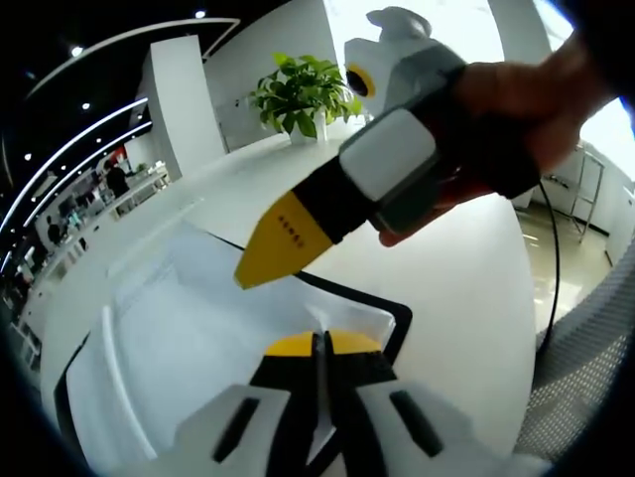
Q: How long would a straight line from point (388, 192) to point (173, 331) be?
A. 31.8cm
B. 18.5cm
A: B.
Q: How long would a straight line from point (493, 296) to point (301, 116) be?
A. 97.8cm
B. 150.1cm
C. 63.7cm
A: C.
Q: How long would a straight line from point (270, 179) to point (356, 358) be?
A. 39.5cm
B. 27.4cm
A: A.
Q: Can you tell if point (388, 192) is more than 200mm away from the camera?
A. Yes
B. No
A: B.
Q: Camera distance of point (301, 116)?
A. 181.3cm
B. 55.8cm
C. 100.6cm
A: B.
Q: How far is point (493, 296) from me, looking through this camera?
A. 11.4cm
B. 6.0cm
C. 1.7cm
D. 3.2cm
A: A.
